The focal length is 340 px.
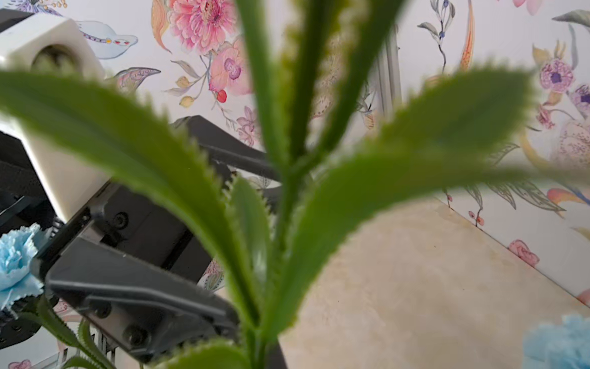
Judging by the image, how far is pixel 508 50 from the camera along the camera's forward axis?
46.6cm

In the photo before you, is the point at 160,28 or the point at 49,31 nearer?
the point at 49,31

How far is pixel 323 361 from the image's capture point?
0.56 meters

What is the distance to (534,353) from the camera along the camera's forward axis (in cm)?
18.1

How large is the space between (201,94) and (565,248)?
0.59 metres

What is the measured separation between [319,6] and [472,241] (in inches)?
27.24

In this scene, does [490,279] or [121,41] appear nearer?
[121,41]

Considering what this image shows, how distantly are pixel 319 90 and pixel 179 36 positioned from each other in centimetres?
53.1

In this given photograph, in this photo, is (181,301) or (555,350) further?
(555,350)

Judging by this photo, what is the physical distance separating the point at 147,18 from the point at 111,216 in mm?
449

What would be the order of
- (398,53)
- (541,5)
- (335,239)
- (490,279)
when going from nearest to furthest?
1. (335,239)
2. (541,5)
3. (490,279)
4. (398,53)

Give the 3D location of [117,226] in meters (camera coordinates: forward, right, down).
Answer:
(0.147, -0.082, 0.018)

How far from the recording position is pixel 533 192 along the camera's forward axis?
531 mm

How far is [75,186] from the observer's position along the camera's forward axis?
5.76 inches

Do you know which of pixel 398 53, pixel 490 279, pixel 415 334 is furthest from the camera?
pixel 398 53

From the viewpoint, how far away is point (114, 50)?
0.48m

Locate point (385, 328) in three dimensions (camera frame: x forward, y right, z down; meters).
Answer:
(0.573, 0.139, 0.213)

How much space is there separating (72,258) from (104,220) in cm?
2.1

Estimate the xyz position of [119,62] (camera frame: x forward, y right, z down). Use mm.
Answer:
(496, -279, -181)

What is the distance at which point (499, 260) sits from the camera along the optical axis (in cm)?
61.8

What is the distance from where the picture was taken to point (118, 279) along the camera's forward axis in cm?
11.9

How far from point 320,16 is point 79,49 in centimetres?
11.6

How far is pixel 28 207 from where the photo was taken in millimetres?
180
